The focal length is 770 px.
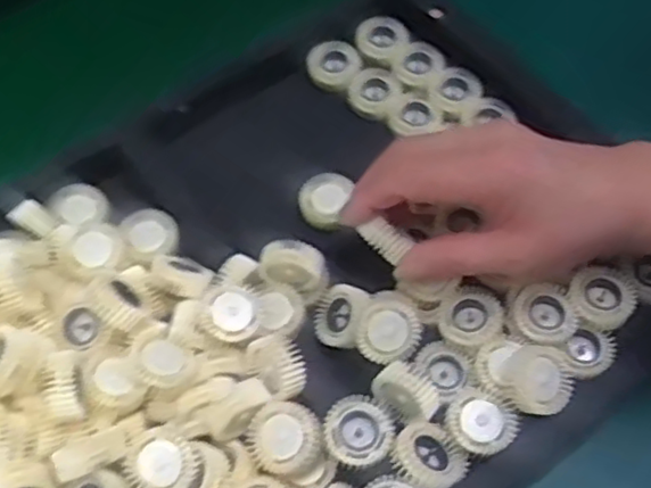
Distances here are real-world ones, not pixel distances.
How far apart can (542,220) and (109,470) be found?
0.218 m

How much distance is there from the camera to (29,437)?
1.131 feet

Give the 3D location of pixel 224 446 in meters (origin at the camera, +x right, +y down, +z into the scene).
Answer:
(-0.046, 0.093, 0.354)

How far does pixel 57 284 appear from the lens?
0.393 meters

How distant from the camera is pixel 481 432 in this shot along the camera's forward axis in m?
0.350

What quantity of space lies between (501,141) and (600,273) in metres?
0.099

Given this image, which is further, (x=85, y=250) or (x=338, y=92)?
(x=338, y=92)

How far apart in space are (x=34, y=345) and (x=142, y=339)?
4.8cm

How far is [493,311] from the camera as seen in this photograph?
0.380 m

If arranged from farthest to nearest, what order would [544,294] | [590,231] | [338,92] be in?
1. [338,92]
2. [544,294]
3. [590,231]

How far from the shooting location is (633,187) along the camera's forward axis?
13.66 inches

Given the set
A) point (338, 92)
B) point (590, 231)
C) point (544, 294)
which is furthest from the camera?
point (338, 92)

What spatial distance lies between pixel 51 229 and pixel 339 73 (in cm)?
18.8

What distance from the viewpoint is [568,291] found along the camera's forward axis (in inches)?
14.97

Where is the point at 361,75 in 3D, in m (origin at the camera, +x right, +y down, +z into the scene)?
(0.021, -0.099, 0.452)

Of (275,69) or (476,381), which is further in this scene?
(275,69)

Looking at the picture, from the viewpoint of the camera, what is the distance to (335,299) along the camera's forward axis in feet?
1.264

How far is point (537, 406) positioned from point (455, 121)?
171 mm

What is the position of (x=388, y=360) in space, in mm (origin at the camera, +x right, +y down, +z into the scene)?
(30, 55, 366)

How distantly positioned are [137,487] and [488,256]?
18.6 cm

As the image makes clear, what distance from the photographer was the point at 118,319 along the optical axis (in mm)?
358

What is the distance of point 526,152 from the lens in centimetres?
33.2
